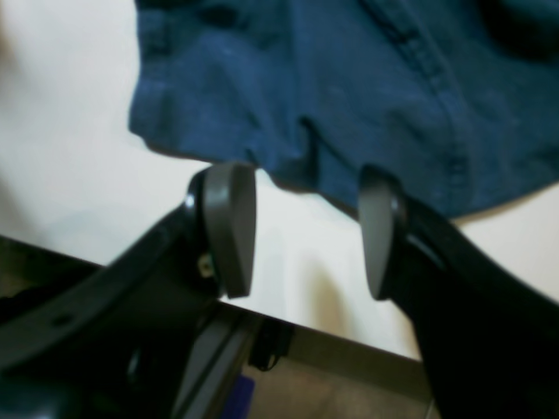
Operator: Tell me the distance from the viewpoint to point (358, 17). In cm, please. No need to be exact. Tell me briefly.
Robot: 17 centimeters.
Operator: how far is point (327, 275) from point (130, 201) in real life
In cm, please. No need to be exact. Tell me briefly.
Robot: My estimate is 13 centimeters.
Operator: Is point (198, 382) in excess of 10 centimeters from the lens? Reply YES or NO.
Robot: YES.
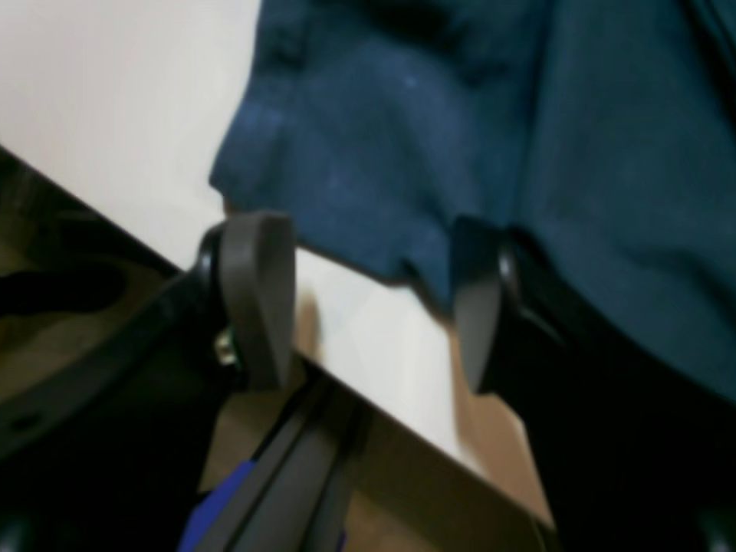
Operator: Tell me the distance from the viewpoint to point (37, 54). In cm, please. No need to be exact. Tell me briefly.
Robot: 15 centimeters.
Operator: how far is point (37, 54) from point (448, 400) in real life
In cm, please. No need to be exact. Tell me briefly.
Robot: My estimate is 20 centimeters.
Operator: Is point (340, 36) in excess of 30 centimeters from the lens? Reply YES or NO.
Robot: NO.
